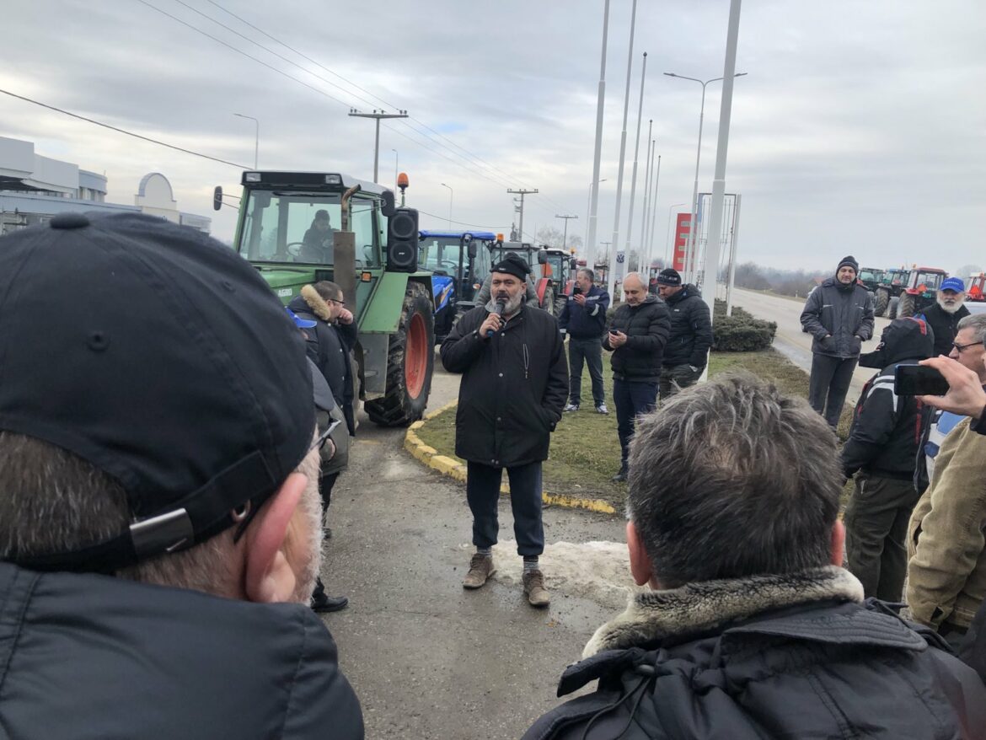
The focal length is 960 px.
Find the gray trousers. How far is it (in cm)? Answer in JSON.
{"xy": [880, 533], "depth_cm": 482.3}
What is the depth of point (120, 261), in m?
2.064
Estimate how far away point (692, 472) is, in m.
2.495
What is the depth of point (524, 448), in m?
5.293
